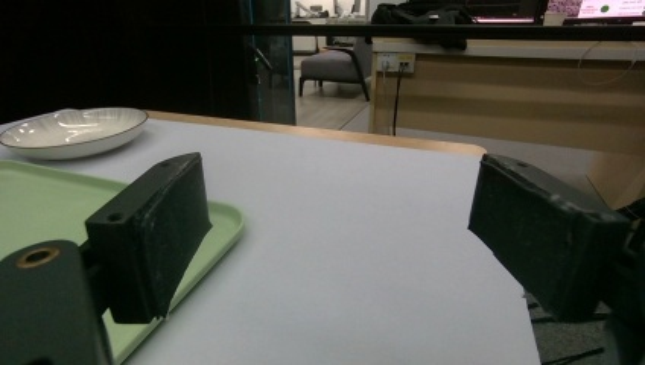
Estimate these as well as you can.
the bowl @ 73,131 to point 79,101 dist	63.0 centimetres
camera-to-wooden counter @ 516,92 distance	131.2 centimetres
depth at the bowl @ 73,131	52.9 centimetres
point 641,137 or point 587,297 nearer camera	Point 587,297
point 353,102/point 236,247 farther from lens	Point 353,102
